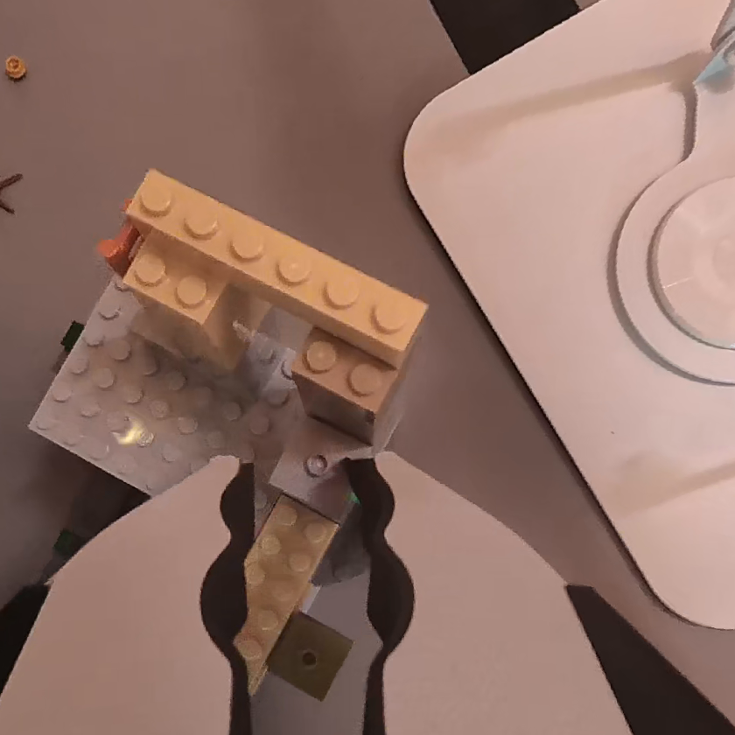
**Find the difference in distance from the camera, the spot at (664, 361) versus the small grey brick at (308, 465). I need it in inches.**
5.0 inches.

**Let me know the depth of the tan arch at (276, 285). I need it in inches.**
4.3 inches.

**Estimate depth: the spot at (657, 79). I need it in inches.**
11.9 inches.

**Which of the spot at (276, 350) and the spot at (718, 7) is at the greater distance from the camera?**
The spot at (718, 7).

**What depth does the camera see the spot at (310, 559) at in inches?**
6.4 inches.

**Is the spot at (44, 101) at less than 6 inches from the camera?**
Nope.

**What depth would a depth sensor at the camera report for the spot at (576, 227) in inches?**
11.3 inches.

